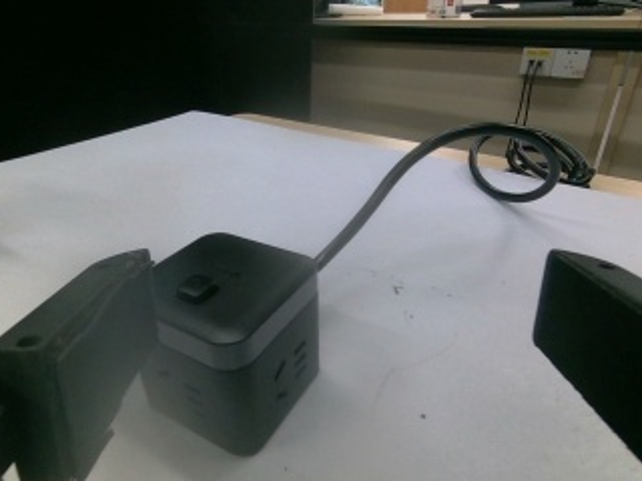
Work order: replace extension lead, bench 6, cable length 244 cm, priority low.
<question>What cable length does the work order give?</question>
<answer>244 cm</answer>
<question>Find how much deeper pixel (291, 223) is than the small switch at (197, 291) in this image. In cm, please. Tell me briefly.</question>
<answer>17 centimeters behind.</answer>
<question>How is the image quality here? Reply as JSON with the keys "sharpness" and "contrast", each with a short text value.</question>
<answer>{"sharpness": "somewhat soft", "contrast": "hazy over the dark areas in front"}</answer>
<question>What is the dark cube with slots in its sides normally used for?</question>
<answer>Plugging in electrical devices</answer>
<question>does pixel (410, 145) sit closer to the lens than pixel (221, 209) does</question>
<answer>no</answer>
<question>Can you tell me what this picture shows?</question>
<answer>A dark cube-shaped power strip with a thick cable sits on a white tabletop between two black gripper fingers, with wall sockets in the background.</answer>
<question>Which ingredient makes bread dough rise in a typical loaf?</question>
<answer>Yeast</answer>
